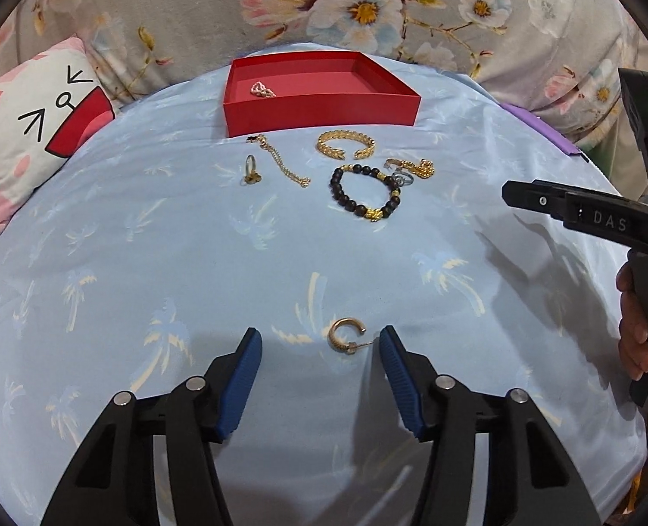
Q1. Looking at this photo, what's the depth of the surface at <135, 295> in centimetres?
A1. 13.6 cm

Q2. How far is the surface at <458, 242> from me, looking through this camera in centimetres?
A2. 17.2 cm

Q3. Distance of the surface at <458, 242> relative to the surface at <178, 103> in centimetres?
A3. 49.4 cm

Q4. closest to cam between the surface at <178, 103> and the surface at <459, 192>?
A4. The surface at <459, 192>

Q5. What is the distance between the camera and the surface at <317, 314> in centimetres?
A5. 13.6 cm

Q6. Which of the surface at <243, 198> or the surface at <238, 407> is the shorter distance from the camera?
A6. The surface at <238, 407>

